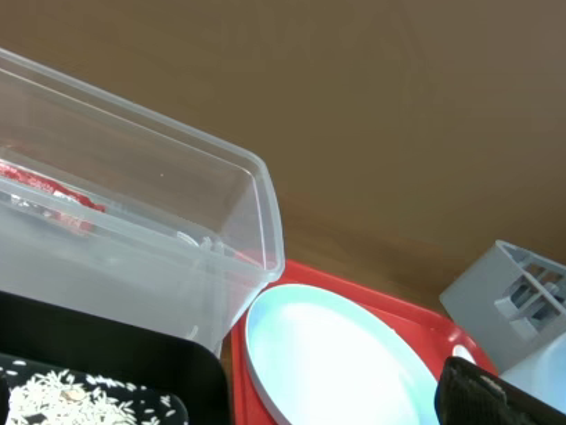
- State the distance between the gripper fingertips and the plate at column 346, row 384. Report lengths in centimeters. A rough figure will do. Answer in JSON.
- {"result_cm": 31}
